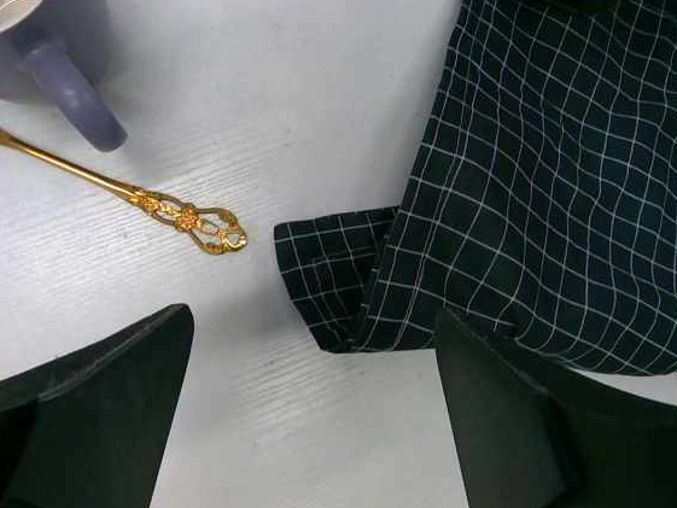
**Question:** is the dark green checked cloth @ [577, 182] more distant from the lens than the ornate gold spoon @ [130, 193]
Yes or no?
**Answer:** yes

**Question:** Between point [445, 111] and point [404, 135], which is nearer the lens?
**Answer:** point [445, 111]

**Question:** Judge whether point [269, 504] lies more than 10 cm away from the camera. Yes or no?
**Answer:** yes

**Question:** Give me the depth of the pale lilac ceramic mug @ [22, 25].
**Answer:** approximately 14.9 cm

**Question:** If I drew a straight line from the pale lilac ceramic mug @ [22, 25] to point [445, 111], how long would it be?
**Answer:** approximately 18.1 cm

**Question:** I want to know how far point [346, 372] is from the camera.
**Answer:** approximately 27.2 cm

**Question:** Please determine how far apart the dark green checked cloth @ [577, 182] and the ornate gold spoon @ [130, 193] are.
**Answer:** approximately 25.8 cm

**Question:** need distance point [346, 372] to point [408, 506]
**Answer:** approximately 9.2 cm

